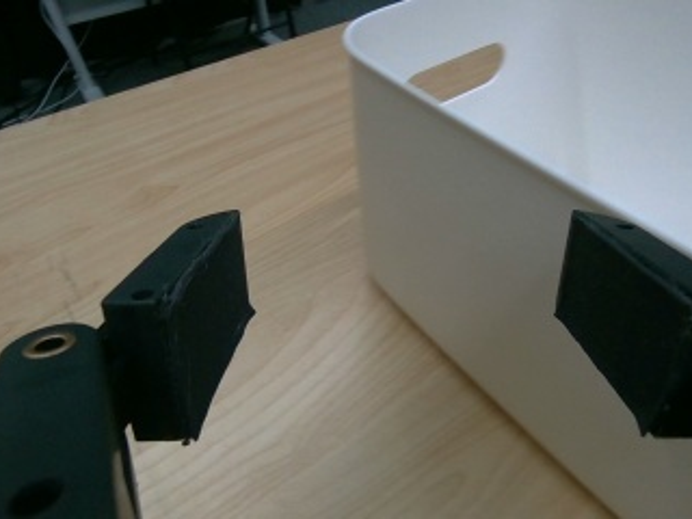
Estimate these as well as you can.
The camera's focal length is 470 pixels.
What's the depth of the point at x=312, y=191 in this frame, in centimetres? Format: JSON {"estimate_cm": 36.0}
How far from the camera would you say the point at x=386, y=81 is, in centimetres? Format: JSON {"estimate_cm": 17.8}
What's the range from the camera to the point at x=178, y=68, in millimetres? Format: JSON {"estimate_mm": 1963}
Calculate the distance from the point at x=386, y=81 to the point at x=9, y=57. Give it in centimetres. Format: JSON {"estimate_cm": 213.7}
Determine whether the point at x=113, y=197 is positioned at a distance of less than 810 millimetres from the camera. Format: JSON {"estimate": true}
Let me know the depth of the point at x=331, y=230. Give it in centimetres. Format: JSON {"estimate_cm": 32.9}
